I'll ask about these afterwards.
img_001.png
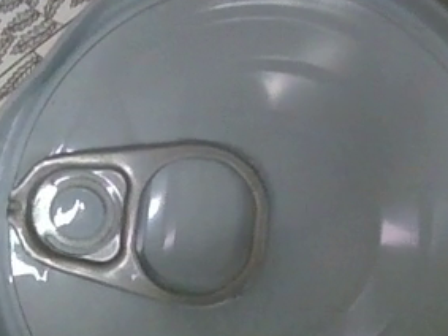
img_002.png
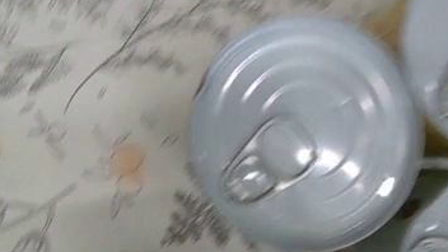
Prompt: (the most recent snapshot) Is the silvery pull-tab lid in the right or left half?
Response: right

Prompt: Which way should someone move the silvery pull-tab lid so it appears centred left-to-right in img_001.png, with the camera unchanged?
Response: right

